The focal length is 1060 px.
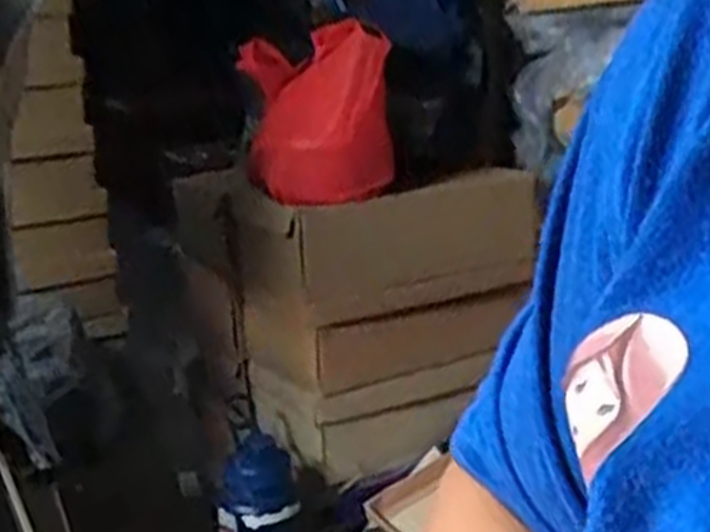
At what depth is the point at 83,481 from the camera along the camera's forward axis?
160.8 cm

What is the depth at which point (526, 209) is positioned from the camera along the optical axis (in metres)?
1.246

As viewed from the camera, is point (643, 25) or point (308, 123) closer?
point (643, 25)

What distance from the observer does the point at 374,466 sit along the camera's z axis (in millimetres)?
1182

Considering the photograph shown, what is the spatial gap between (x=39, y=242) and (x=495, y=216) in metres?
0.944

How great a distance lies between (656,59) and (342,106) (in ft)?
2.773

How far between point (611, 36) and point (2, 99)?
61.1 cm

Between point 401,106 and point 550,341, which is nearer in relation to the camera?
point 550,341

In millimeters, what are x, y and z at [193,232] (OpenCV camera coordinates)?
(-198, -41, 1307)

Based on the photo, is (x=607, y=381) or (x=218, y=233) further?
(x=218, y=233)

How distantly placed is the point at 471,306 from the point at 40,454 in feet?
1.618

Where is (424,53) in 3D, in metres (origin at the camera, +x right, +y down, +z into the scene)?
(0.078, -0.238, 1.184)

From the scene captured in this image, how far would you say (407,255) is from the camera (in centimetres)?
114.7

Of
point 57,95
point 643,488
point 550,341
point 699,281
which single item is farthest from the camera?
point 57,95

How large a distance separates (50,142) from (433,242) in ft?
3.016

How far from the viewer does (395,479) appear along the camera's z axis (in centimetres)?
118.8

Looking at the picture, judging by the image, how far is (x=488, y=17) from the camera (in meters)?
1.272

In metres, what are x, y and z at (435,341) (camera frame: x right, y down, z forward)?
(0.091, 0.084, 1.190)

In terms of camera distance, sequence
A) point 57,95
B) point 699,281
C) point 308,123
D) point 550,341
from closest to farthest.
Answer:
point 699,281 < point 550,341 < point 308,123 < point 57,95

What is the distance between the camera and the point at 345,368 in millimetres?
1134

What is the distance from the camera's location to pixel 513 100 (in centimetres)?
128.1

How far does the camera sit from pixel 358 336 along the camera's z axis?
3.698 feet

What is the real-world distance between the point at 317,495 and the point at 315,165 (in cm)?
35.8
